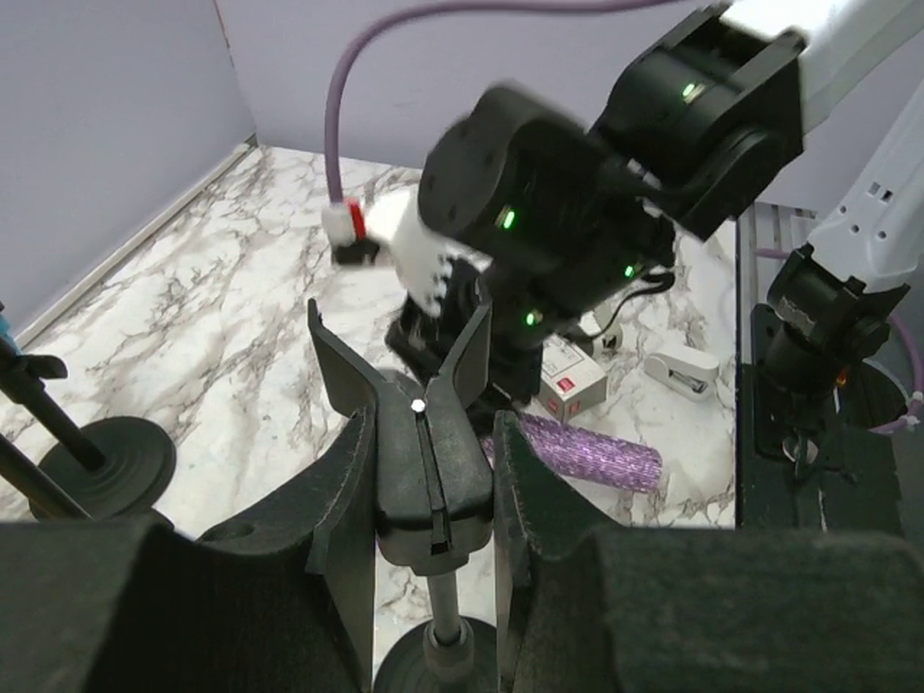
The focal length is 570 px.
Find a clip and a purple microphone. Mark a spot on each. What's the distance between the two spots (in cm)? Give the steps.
Clip: at (685, 368), depth ≈ 52.5 cm
Purple microphone: at (579, 454), depth ≈ 45.4 cm
Gap in the image plane ≈ 13.1 cm
Depth gap = 52.5 - 45.4 = 7.1 cm
Distance = √(gap in the image plane² + depth gap²) = √(13.1² + 7.1²) = 14.9 cm
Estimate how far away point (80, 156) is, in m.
0.637
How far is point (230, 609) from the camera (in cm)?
5.0
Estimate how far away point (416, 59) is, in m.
0.746
